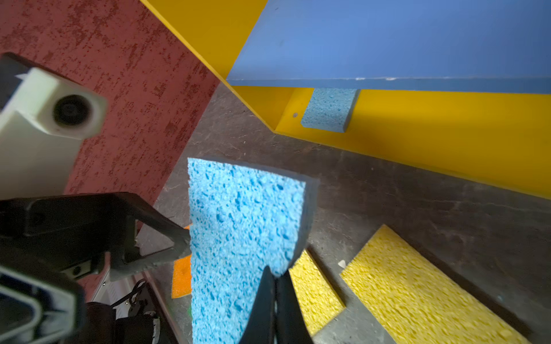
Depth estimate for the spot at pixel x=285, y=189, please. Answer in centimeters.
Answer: approx. 8.2 centimeters
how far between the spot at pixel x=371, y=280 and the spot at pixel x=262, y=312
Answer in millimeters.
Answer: approx. 190 millimeters
